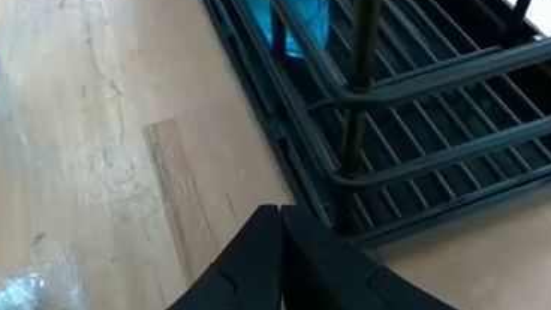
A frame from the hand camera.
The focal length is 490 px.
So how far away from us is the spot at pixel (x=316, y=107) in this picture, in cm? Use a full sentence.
The depth of the spot at pixel (x=316, y=107) is 13.9 centimeters.
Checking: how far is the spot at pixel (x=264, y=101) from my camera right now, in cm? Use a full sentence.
The distance from the camera to the spot at pixel (x=264, y=101) is 14.6 centimeters.
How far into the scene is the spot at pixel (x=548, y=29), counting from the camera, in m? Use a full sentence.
The camera is separated from the spot at pixel (x=548, y=29) by 0.163 meters.
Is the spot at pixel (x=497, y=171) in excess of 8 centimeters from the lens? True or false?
True.
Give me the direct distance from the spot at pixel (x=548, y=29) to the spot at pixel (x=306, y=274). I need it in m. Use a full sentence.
The distance of the spot at pixel (x=548, y=29) from the spot at pixel (x=306, y=274) is about 0.132 meters.
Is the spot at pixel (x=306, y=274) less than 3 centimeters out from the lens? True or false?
False.
